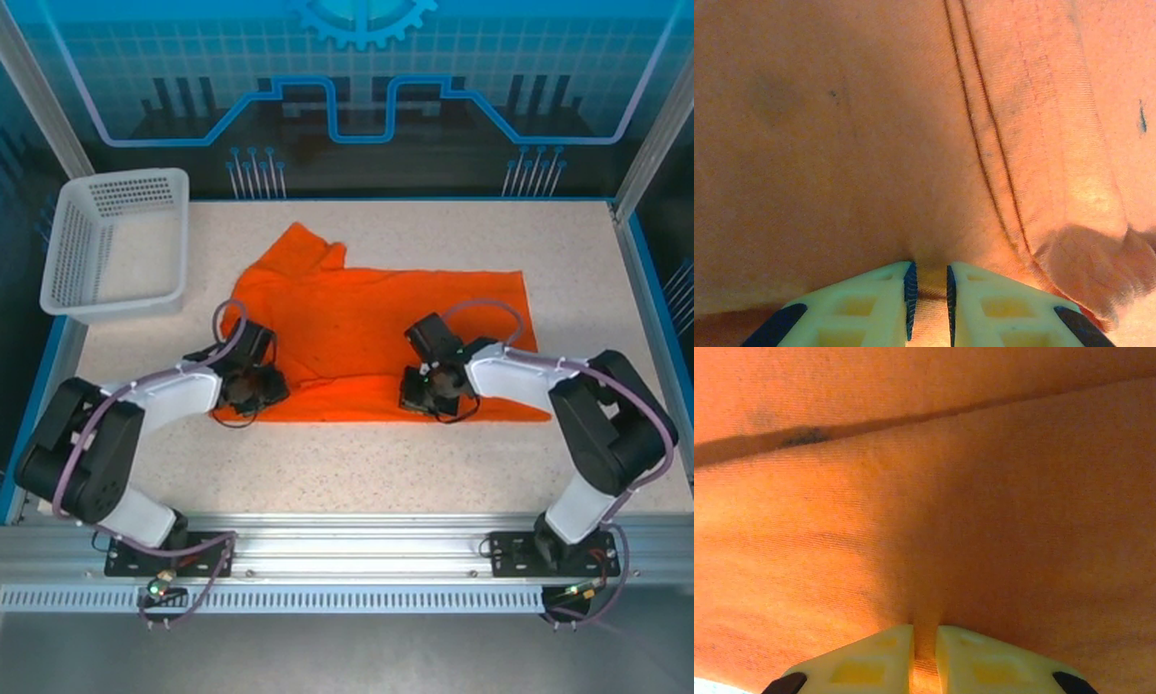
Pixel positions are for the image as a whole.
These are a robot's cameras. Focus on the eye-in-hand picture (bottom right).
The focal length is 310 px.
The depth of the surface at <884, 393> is 7.9 cm.
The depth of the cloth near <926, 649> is 9.2 cm.
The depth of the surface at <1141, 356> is 6.2 cm.
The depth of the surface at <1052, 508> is 7.6 cm.
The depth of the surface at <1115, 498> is 7.1 cm.
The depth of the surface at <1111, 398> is 6.5 cm.
